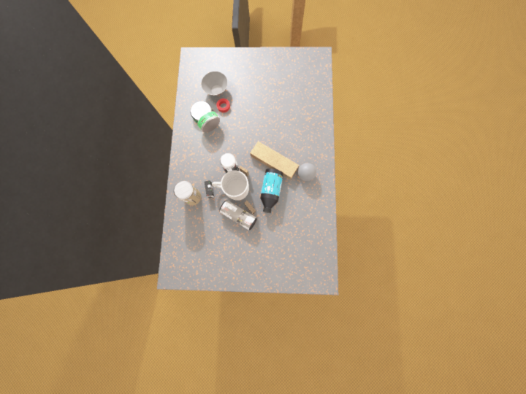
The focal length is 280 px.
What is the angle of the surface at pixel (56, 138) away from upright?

approximately 0 deg

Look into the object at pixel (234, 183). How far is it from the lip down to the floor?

approximately 9.2 centimeters

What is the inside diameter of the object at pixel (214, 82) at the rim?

approximately 10.4 centimeters

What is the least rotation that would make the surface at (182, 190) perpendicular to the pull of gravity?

approximately 0 deg

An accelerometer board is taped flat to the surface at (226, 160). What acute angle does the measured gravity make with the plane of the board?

approximately 89 deg

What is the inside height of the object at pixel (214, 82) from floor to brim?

approximately 4.8 centimeters

